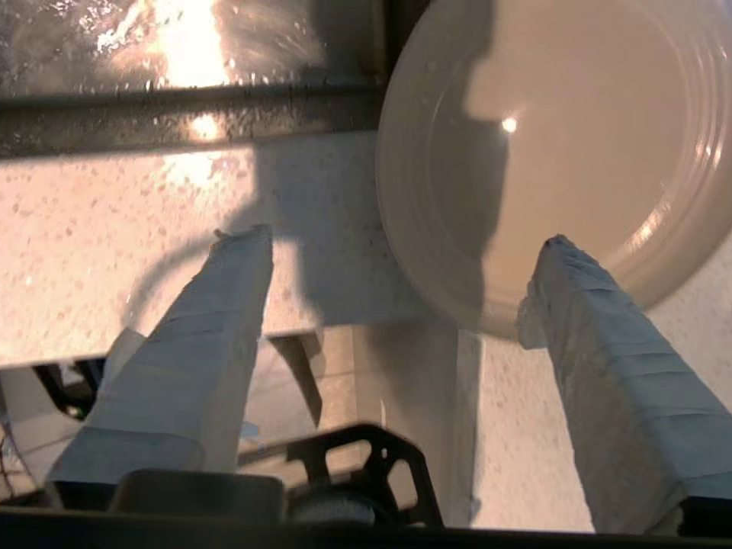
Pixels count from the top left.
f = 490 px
The estimated depth of the spot at pixel x=132, y=154 from the camera is 22.0 cm.
The estimated depth of the cream-white plate @ x=576, y=145 from the camera is 25.3 cm.
The estimated depth of the spot at pixel x=479, y=68 from the camera is 22.7 cm.
The estimated depth of the spot at pixel x=477, y=242 from the camera is 25.7 cm.
The estimated depth of the spot at pixel x=42, y=345 from the camera is 24.1 cm.
The estimated depth of the spot at pixel x=451, y=94 from the camera is 22.5 cm.
Along the camera's viewing axis, the spot at pixel x=22, y=68 is 37.5 cm out.
The z-distance from the camera to the spot at pixel x=279, y=149 is 23.2 cm.
